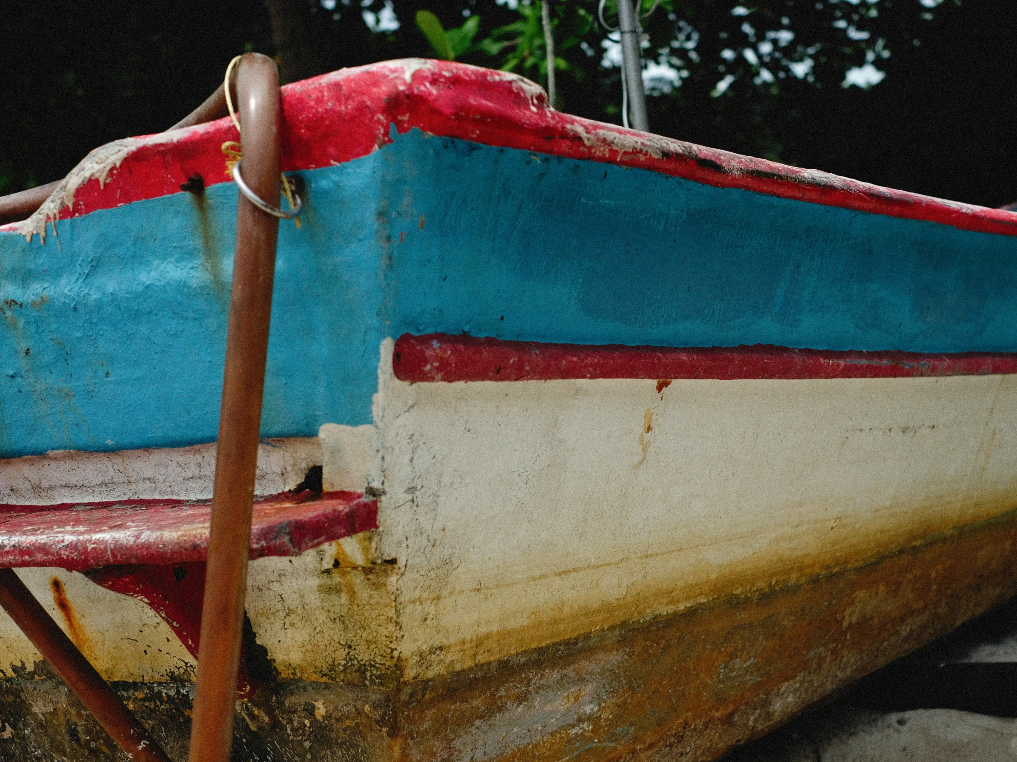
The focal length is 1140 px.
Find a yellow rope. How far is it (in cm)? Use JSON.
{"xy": [228, 92], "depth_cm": 104.2}
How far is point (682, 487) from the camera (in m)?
1.377
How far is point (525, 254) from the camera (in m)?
1.143
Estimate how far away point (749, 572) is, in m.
1.534
